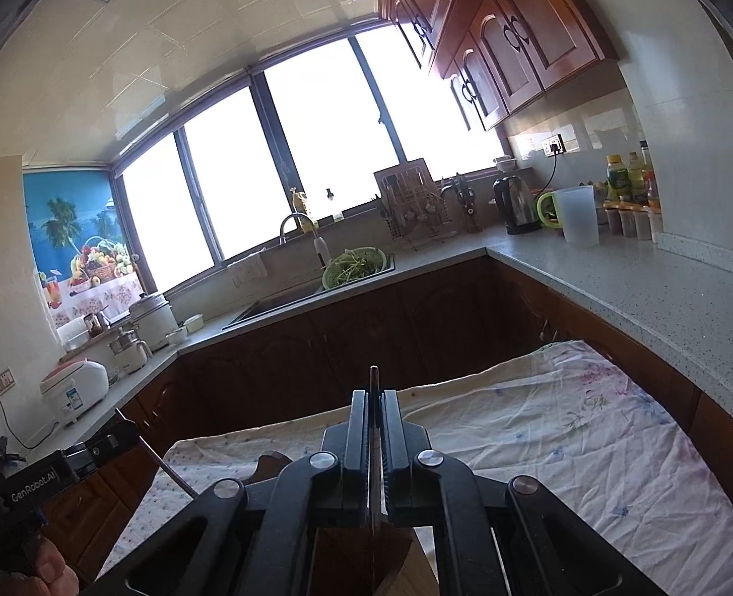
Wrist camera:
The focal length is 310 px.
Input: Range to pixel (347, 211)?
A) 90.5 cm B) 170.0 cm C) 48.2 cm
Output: B)
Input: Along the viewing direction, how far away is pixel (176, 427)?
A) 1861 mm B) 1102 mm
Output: B)
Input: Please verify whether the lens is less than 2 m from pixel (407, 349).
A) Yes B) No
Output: A)
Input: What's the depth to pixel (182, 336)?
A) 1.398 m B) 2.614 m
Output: A)
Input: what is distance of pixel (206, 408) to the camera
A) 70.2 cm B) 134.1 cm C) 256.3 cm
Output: B)
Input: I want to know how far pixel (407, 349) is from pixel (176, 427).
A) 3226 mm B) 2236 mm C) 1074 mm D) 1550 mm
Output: C)
